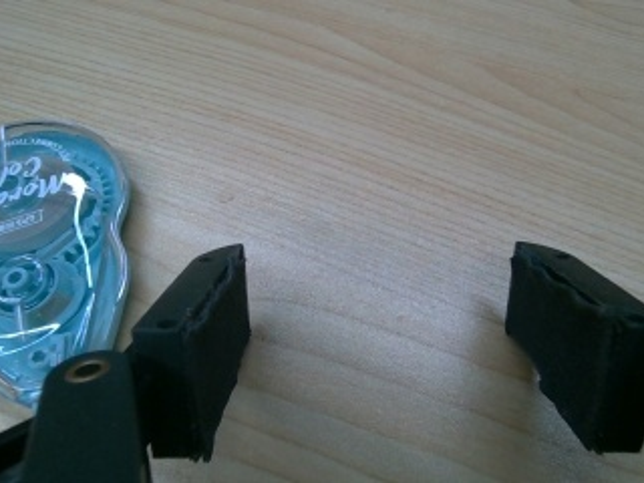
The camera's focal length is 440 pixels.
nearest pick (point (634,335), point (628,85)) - point (634,335)
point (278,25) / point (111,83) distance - 66 millimeters
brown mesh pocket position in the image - no brown mesh pocket visible
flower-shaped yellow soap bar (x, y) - not visible
